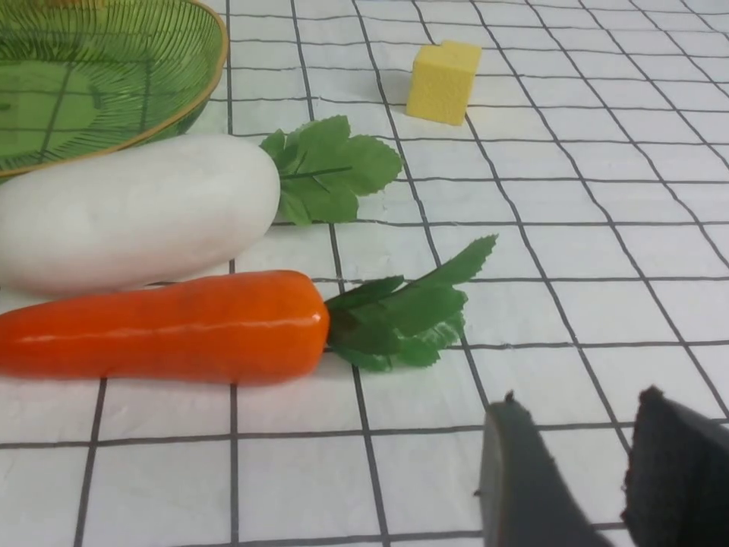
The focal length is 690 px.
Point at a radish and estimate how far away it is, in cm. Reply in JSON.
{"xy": [124, 213], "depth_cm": 27.0}
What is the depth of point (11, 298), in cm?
29.7
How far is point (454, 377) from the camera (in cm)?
28.0
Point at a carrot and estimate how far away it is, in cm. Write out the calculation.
Location: (146, 326)
Opposite edges: (213, 276), (229, 383)
Size in the image = sqrt((229 - 213)**2 + (383 - 276)**2) = 108 px
Physical size ~ 4.2 cm
Depth = focal length * physical size / size in the image = 690 * 4.2 / 108 = 26.8 cm
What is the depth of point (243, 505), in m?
0.235
